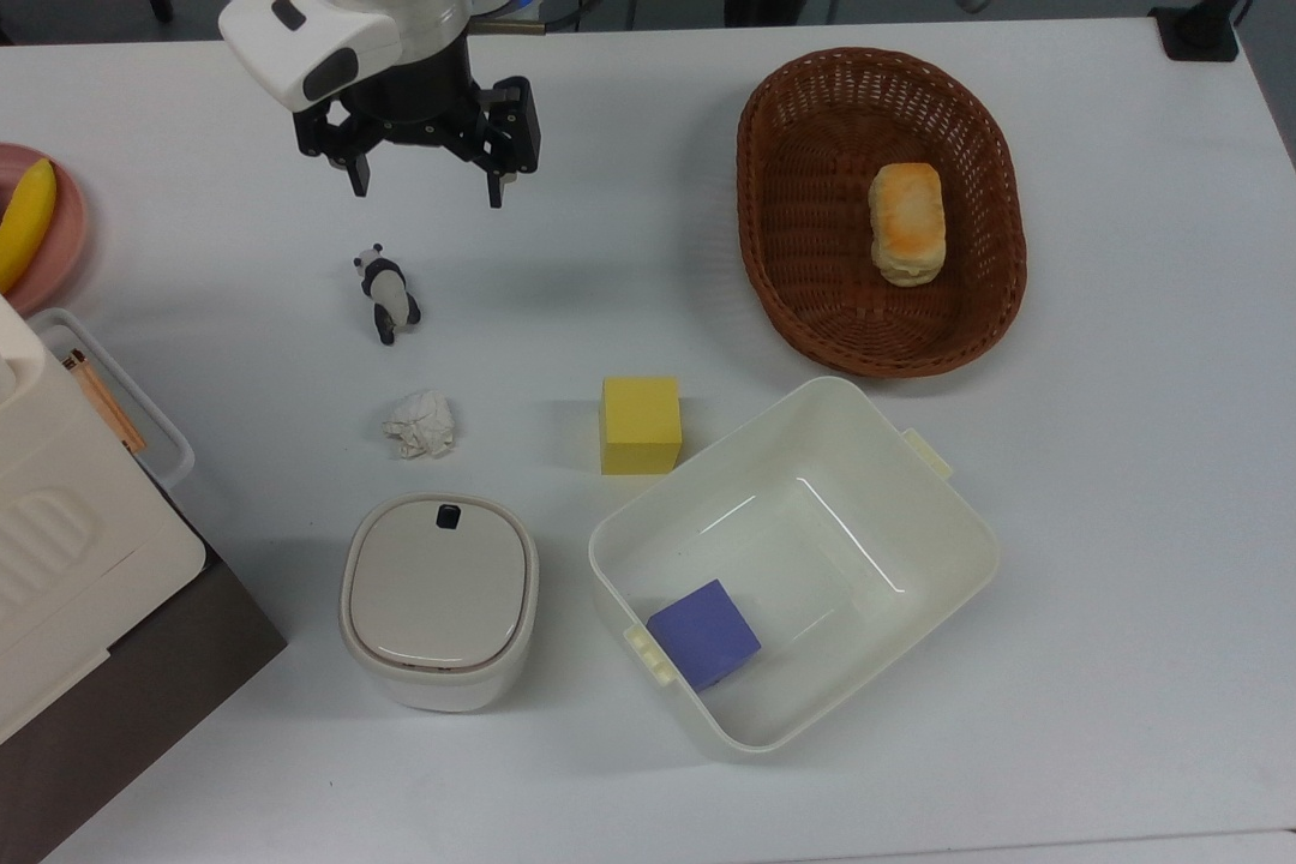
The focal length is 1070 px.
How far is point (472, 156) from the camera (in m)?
0.665
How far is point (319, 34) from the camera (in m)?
0.524
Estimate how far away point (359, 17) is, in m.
0.521
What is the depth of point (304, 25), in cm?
52.7
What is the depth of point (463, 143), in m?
0.655
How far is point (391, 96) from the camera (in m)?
0.589
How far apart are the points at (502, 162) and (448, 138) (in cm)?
4.4
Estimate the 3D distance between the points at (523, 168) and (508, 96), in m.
0.053
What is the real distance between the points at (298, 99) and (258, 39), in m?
0.034
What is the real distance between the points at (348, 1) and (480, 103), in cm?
13.1
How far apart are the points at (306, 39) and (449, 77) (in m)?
0.093
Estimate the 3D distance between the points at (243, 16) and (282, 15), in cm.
2.2
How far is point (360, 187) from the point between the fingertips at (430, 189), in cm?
4.7
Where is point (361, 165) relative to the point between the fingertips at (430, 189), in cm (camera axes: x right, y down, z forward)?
-4.4, -1.3, -1.5
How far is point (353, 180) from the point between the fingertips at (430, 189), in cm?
5.2
